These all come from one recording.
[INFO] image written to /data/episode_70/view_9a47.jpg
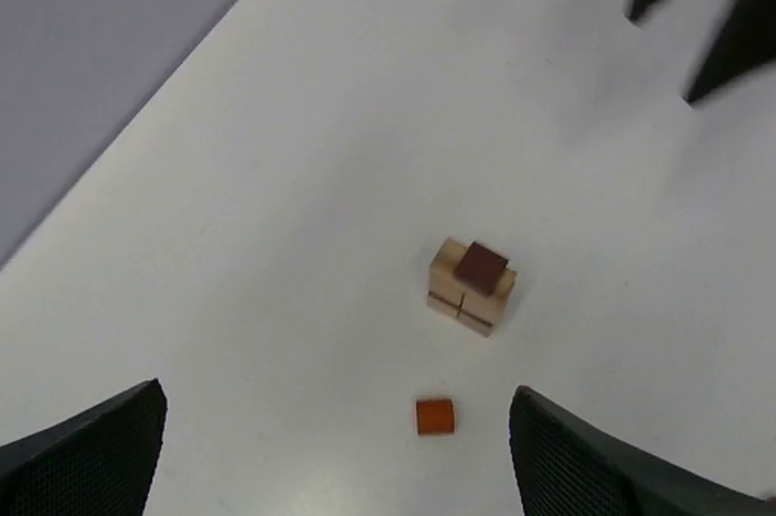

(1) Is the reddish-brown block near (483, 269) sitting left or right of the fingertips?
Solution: Right
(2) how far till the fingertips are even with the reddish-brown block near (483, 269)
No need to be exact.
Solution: 225 millimeters
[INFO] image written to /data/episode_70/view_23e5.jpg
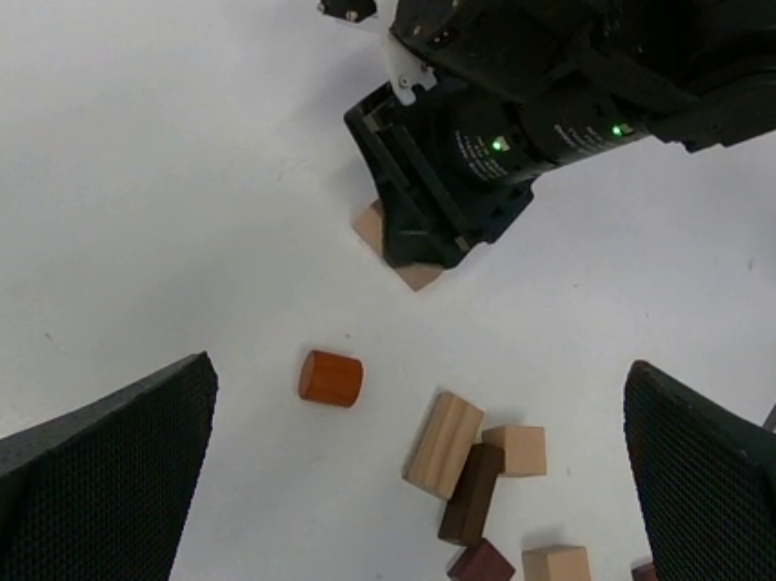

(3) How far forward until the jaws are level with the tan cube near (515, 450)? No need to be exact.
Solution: 120 millimeters
